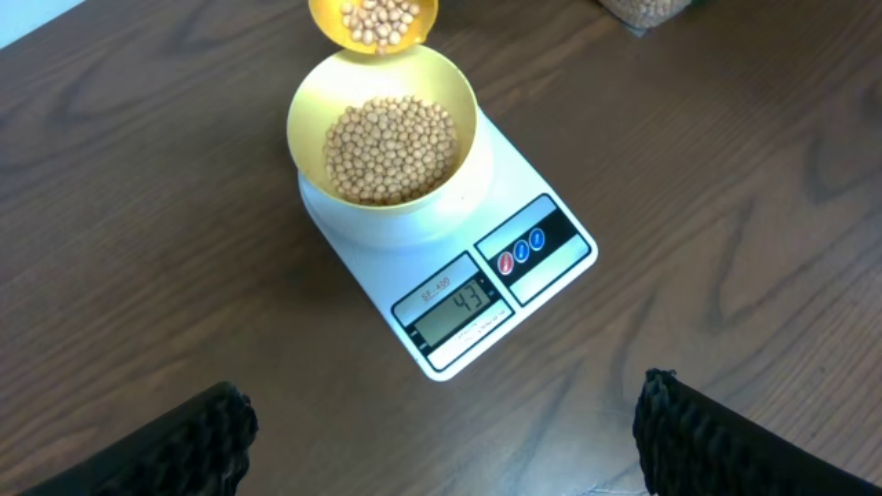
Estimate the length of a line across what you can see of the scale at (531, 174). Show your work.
Real size ≈ 15.1 cm
Edge pixels: (362, 287), (522, 158)
Size in pixels = √((522 − 362)² + (287 − 158)²) = 206 px
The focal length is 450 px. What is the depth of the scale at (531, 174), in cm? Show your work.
Distance = focal length × real size / size in pixels = 450 × 15.1 / 206 = 33.0 cm
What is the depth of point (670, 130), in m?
0.366
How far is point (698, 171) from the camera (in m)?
0.355
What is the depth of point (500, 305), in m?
0.310
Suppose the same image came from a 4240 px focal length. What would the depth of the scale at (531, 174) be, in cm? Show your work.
Distance = focal length × real size / size in pixels = 4240 × 15.1 / 206 = 310.8 cm
